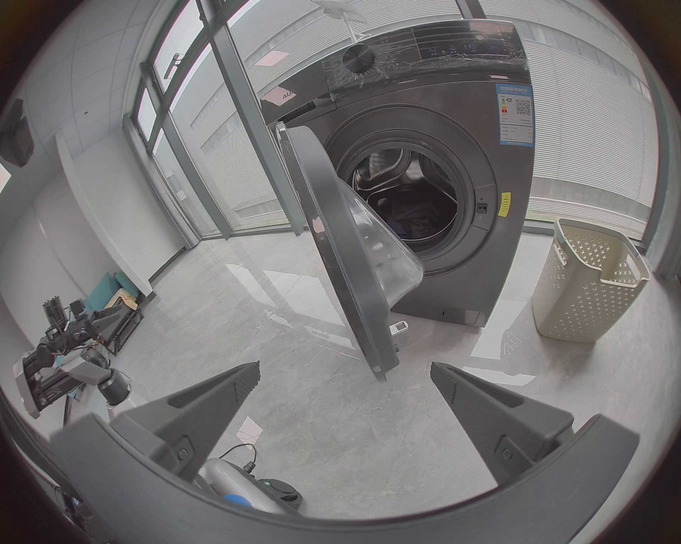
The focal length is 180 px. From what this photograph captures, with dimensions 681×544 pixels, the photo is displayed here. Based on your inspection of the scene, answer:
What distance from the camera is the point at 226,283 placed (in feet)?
4.613

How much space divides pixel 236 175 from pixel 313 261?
1.348 m

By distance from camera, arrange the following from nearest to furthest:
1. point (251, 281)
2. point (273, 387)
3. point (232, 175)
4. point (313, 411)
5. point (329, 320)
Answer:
point (313, 411), point (273, 387), point (329, 320), point (251, 281), point (232, 175)

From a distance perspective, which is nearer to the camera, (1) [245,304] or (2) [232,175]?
(1) [245,304]

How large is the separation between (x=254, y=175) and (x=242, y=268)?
0.887 m

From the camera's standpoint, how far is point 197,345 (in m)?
0.943

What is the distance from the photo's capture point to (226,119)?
3.800 feet

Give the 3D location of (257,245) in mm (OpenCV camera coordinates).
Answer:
(-863, -272, 1802)

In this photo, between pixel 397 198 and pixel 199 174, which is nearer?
pixel 397 198

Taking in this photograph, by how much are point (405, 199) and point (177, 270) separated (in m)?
3.235

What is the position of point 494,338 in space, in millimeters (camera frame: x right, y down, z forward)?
(545, 240, 517)

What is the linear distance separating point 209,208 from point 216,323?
177.8cm

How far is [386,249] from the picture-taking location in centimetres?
24.7

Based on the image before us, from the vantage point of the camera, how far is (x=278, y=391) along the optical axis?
62.3 centimetres

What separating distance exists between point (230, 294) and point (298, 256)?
1.988ft

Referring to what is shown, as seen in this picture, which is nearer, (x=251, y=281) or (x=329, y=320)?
(x=329, y=320)

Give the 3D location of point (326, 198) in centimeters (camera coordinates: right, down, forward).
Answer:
(-1.2, -5.9, 14.3)

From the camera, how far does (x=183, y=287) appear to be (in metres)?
1.694

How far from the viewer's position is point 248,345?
0.841 meters

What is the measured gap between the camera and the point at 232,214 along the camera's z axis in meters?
2.155

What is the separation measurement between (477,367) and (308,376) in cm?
60.2

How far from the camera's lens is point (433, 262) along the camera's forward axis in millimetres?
483

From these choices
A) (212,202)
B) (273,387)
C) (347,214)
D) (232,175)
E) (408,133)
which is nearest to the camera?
(347,214)
